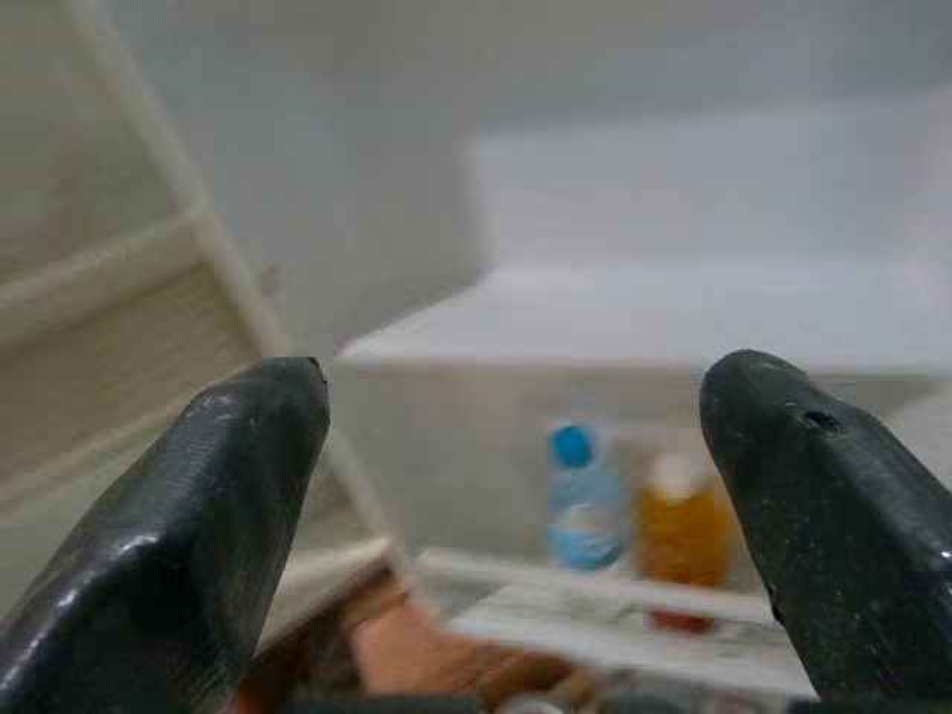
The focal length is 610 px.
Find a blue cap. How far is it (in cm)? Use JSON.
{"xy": [570, 442], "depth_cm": 41.3}
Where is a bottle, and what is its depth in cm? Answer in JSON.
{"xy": [589, 524], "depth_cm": 43.0}
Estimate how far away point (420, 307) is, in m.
0.38
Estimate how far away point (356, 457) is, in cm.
40.0
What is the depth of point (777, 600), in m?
0.08
